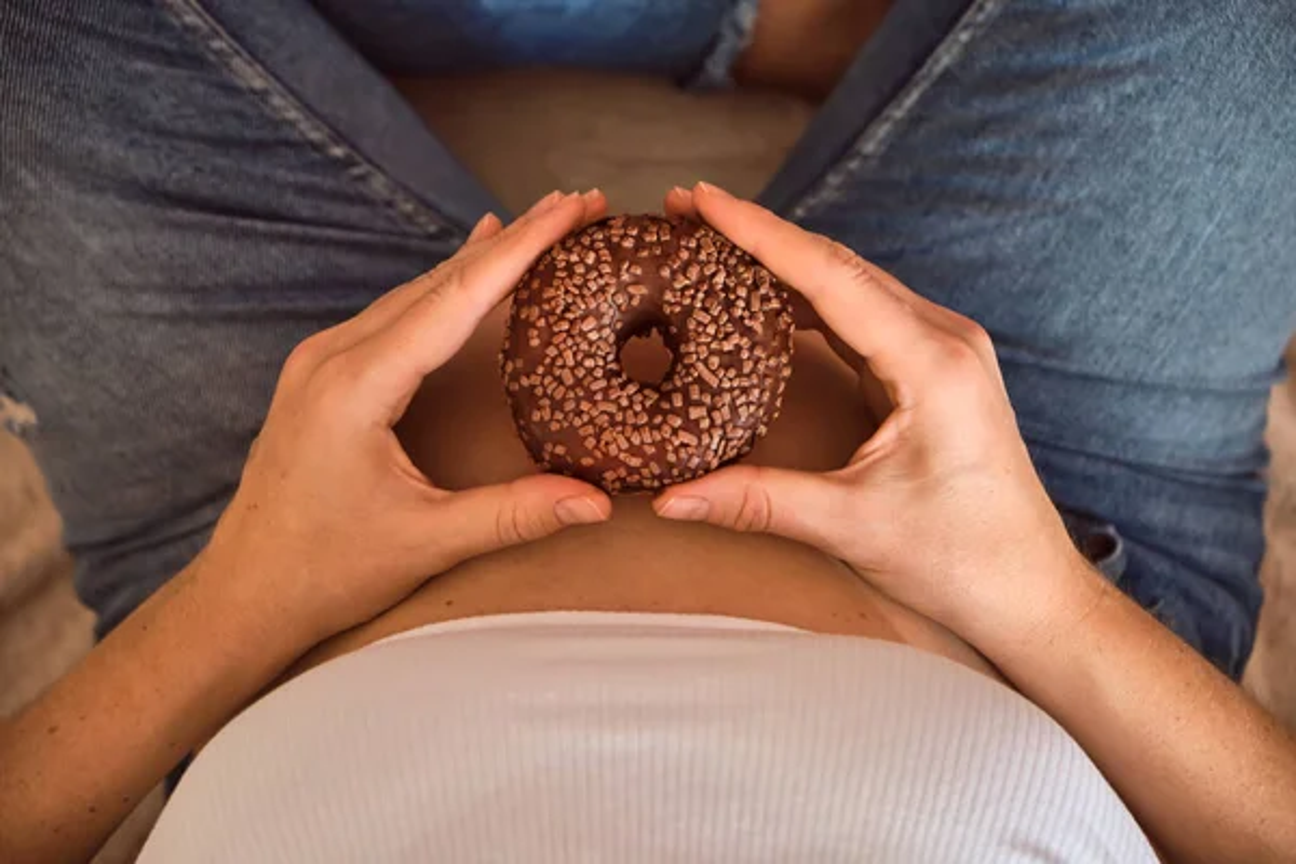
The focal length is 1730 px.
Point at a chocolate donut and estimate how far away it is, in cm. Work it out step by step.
Location: (629, 305)
Edges: (508, 398), (789, 305)
Size in pixels = √((789 - 508)² + (398 - 305)²) = 296 px
Actual size ≈ 9.0 cm
Depth = focal length · actual size / size in pixels = 1730 · 9.0 / 296 = 52.6 cm
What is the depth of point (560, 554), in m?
0.552
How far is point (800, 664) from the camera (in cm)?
48.3
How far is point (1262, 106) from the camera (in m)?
0.606
